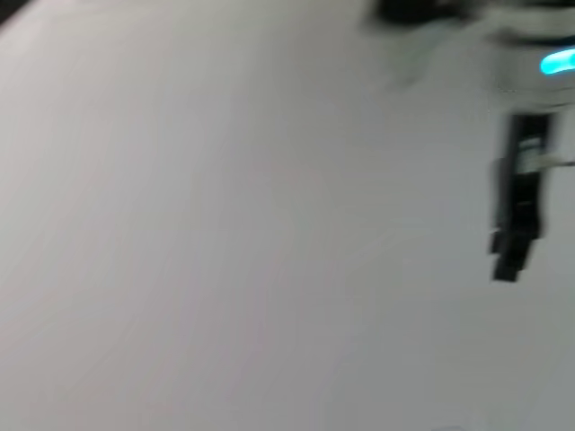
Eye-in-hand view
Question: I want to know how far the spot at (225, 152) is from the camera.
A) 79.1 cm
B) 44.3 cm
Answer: B

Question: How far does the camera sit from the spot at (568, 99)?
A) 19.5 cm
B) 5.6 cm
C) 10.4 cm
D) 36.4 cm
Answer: D

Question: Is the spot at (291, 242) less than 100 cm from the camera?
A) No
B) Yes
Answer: B

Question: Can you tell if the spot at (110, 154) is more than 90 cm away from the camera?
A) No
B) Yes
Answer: A

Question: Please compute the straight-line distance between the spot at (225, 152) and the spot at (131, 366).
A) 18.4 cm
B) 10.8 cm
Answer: A

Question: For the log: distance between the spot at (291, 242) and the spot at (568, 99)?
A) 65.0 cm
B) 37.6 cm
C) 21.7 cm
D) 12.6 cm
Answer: C

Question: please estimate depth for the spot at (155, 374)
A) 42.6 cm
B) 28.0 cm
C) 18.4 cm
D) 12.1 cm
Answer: A

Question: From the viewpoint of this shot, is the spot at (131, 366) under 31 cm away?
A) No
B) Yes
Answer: A

